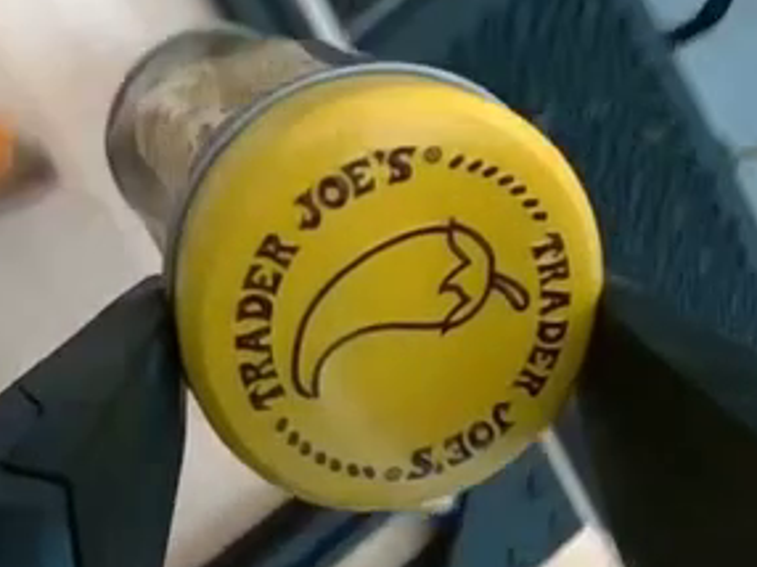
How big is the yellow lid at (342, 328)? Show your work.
Real size ≈ 4.5 cm
Edges: (228, 443), (539, 132)
Apparent size = √((539 − 228)² + (443 − 132)²) = 440 px
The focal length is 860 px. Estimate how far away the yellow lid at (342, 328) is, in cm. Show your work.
Depth = focal length × real size / apparent size = 860 × 4.5 / 440 = 8.8 cm
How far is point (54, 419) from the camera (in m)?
0.067
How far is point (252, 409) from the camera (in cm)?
8.8
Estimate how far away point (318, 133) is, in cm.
8.3
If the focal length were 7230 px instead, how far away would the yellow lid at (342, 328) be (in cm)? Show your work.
Depth = focal length × real size / apparent size = 7230 × 4.5 / 440 = 73.9 cm
